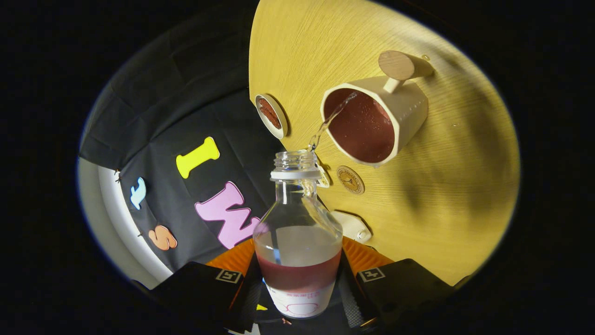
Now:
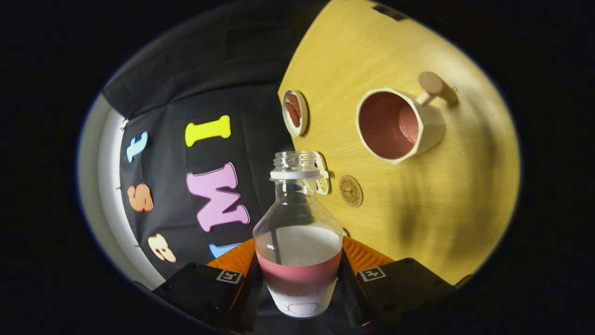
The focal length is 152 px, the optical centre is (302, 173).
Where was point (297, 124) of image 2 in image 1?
[278, 126]
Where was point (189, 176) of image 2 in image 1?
[197, 205]
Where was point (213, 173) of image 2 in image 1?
[217, 196]
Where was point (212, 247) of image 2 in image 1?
hidden
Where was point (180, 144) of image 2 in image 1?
[176, 178]
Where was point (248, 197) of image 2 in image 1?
[259, 209]
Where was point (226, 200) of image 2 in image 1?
[239, 217]
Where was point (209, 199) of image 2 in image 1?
[223, 220]
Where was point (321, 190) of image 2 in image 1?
[323, 184]
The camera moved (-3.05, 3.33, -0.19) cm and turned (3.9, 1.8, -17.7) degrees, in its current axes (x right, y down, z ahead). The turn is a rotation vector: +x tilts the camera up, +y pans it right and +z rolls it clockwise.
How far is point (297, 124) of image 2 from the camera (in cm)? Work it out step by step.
Match in image 1: (278, 126)
Lens distortion: too large to triangulate
Depth ≈ 59.4 cm
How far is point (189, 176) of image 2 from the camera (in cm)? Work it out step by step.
Match in image 1: (197, 205)
Lens distortion: too large to triangulate
Depth ≈ 63.7 cm
